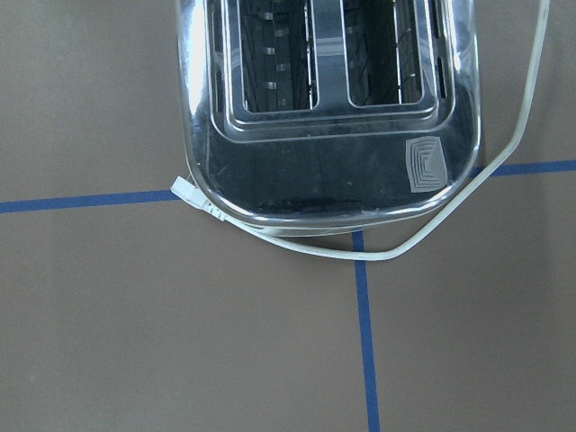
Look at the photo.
Comparing how far the point at (19, 395) and the point at (323, 50) are from the camera, the farther is the point at (19, 395).
Measured from the camera, the point at (119, 209) is thirty-nine centimetres away.
Along the camera's viewing axis, the point at (82, 272) is thirty-eight centimetres out.
A string stretched from the point at (65, 67) to the point at (82, 272) would measure twenty centimetres.
